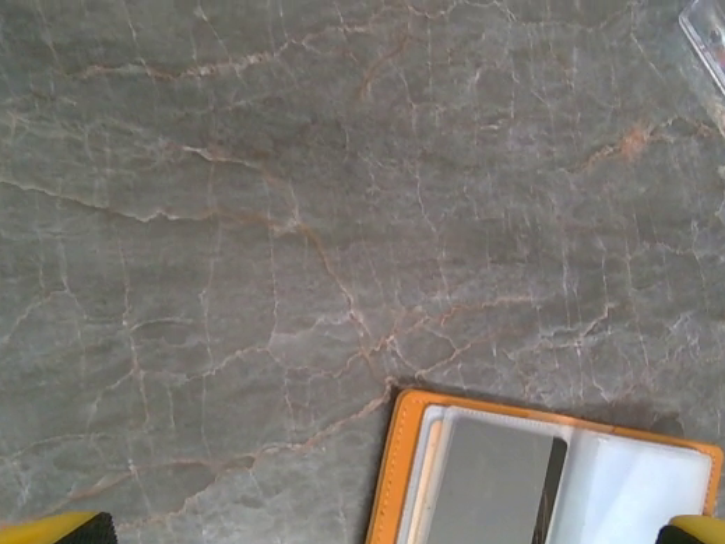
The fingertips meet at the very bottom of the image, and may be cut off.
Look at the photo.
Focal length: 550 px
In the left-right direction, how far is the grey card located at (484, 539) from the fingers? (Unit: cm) The side-to-side move that centers the gripper on the grey card located at (484, 539) is 3.7 centimeters to the right.
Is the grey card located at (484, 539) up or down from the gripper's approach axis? In the tool frame, pointing straight at the grey card located at (484, 539) requires the gripper to move down.
